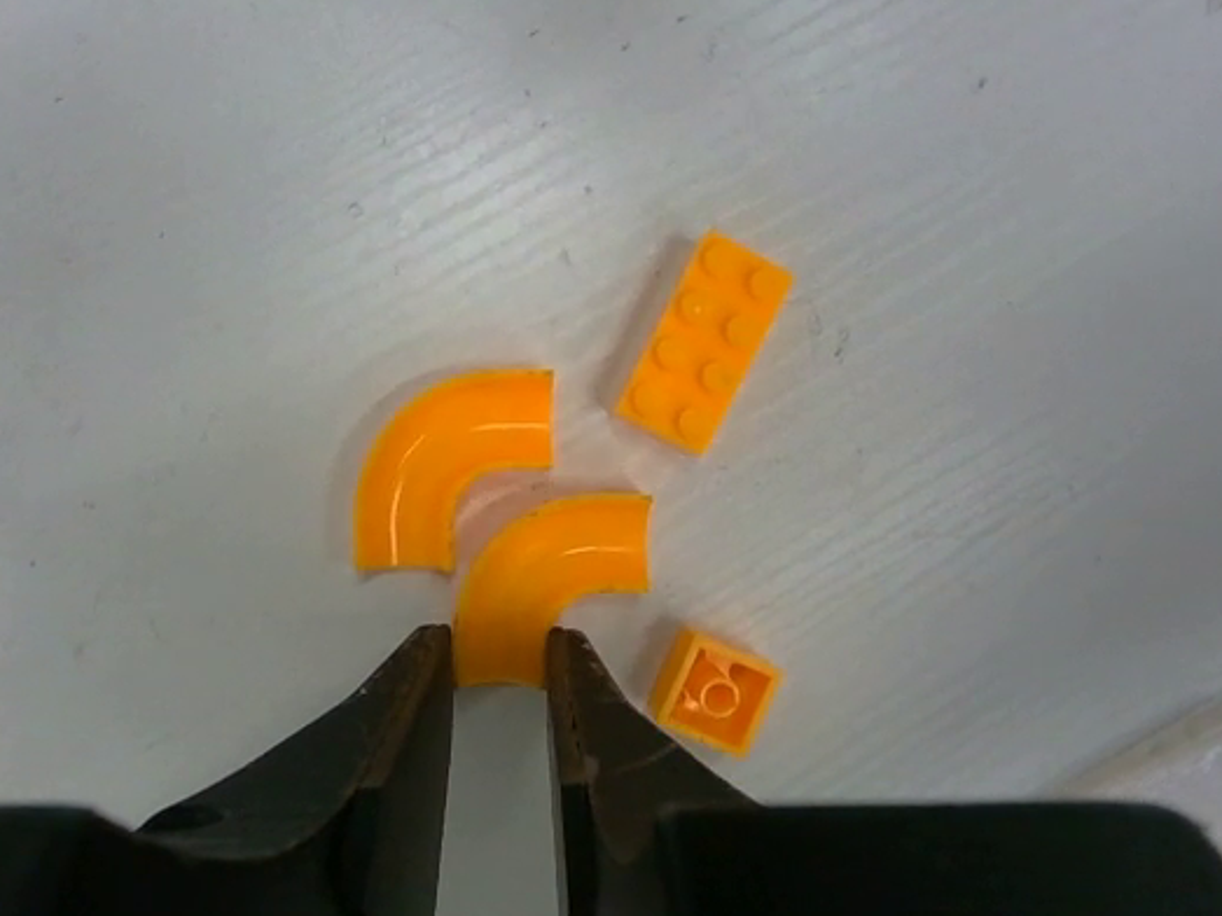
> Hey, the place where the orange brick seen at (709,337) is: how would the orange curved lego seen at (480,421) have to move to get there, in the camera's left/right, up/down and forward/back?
Right 3.7 cm, up 1.3 cm, back 0.1 cm
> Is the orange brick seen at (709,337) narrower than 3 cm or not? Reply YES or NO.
YES
